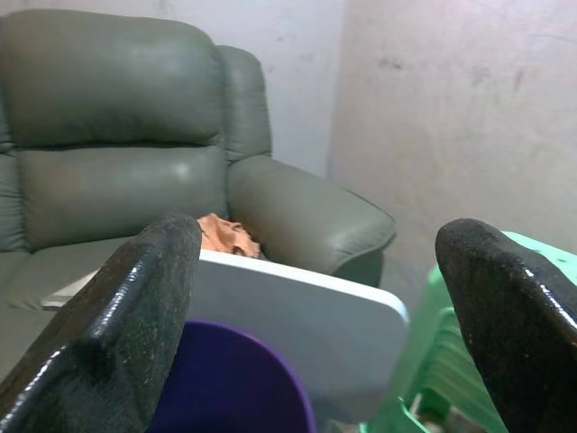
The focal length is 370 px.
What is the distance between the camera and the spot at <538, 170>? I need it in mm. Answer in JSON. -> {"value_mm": 792}
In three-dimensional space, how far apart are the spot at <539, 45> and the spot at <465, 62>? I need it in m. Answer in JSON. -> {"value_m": 0.179}
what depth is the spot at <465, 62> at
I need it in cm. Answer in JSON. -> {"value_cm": 93.2}
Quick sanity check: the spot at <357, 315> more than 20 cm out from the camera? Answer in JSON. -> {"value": true}
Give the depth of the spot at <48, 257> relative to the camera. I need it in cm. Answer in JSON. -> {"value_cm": 86.0}
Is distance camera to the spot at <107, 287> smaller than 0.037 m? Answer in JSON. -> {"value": false}
